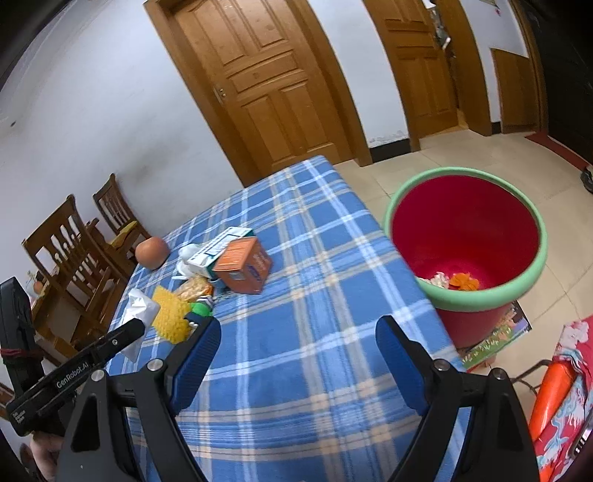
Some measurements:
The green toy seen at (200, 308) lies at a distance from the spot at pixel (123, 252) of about 1.63 m.
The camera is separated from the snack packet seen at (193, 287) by 0.29 m.
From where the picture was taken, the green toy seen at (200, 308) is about 0.25 m away.
